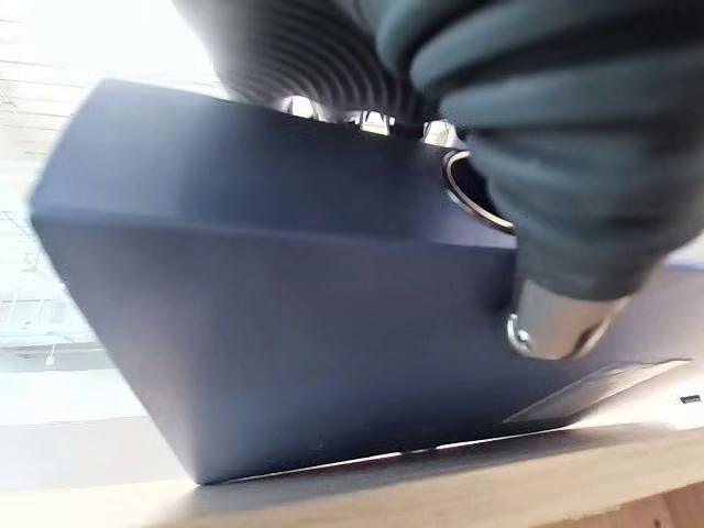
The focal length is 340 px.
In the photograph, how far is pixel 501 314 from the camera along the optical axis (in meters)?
0.09

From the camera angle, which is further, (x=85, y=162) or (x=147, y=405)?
(x=147, y=405)

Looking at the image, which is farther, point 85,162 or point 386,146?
point 386,146

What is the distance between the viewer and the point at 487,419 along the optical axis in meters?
0.15

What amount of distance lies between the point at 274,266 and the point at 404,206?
3.2 centimetres

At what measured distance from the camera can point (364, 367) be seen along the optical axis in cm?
10.2

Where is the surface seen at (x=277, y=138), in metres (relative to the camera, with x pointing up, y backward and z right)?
(0.034, -0.080, -0.019)

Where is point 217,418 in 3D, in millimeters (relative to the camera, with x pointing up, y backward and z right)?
(-43, -111, -46)

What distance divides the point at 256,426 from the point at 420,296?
7.8 centimetres

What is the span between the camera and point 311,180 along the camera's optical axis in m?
0.07

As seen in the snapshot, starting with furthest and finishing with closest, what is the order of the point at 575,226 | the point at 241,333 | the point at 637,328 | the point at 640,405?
the point at 640,405
the point at 637,328
the point at 241,333
the point at 575,226

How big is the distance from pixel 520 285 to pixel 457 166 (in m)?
0.04

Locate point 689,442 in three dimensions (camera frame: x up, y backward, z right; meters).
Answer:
(-0.056, -0.120, 0.116)

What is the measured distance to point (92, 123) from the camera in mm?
69

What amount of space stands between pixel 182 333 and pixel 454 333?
2.74 inches

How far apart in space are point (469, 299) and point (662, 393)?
156mm

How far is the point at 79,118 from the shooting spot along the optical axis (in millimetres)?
69

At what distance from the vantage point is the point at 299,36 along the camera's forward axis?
69 mm

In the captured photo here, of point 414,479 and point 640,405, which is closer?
point 414,479

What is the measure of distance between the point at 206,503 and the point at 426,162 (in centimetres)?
11.9

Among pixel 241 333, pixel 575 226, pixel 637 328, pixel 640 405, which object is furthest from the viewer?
pixel 640 405

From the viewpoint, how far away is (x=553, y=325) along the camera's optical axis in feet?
0.25

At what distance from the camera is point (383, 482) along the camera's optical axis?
3.93 inches
